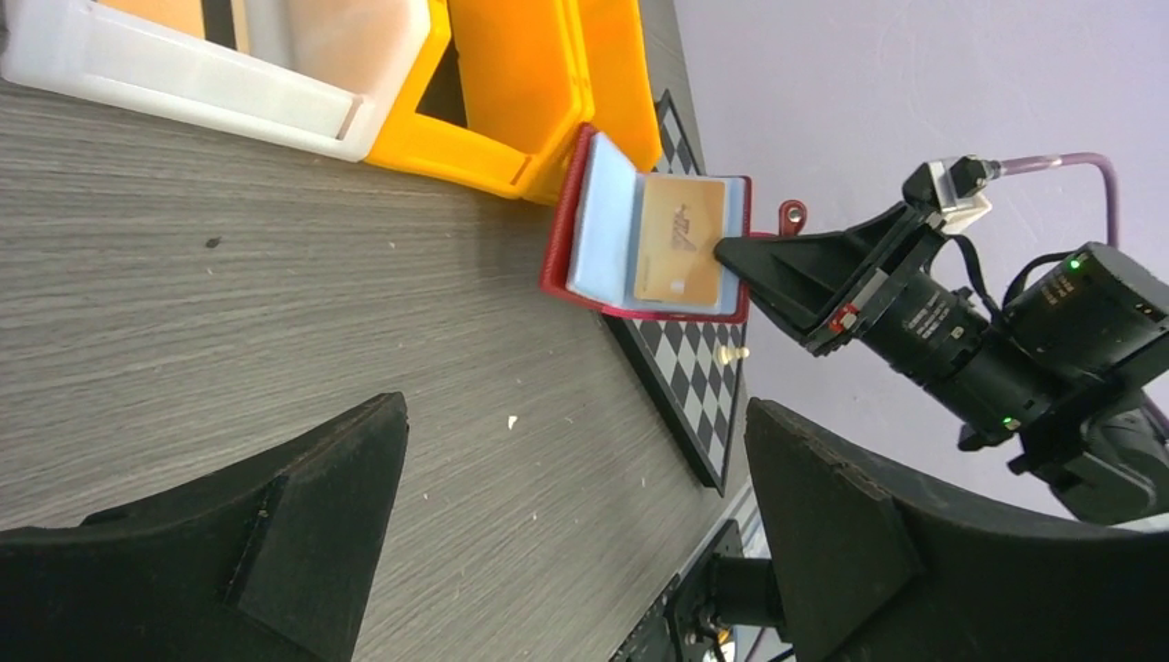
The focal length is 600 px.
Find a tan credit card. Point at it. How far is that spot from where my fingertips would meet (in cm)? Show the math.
Where the fingertips would meet: at (571, 406), depth ≈ 14.9 cm
Tan credit card: at (684, 207), depth ≈ 39.7 cm
Ahead = object depth - fingertip depth = 39.7 - 14.9 = 24.8 cm
Right of the fingertips ≈ 7.0 cm
Down from the fingertips ≈ -10.2 cm
Total distance = √(ahead² + right² + down²) = √(24.8² + 7.0² + (-10.2)²) = 27.7 cm
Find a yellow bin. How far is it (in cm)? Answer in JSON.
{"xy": [530, 44], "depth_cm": 35.0}
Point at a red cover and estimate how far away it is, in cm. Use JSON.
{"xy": [557, 255], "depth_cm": 34.5}
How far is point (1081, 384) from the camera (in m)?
0.32
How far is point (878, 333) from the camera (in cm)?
35.6
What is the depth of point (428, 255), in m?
0.33
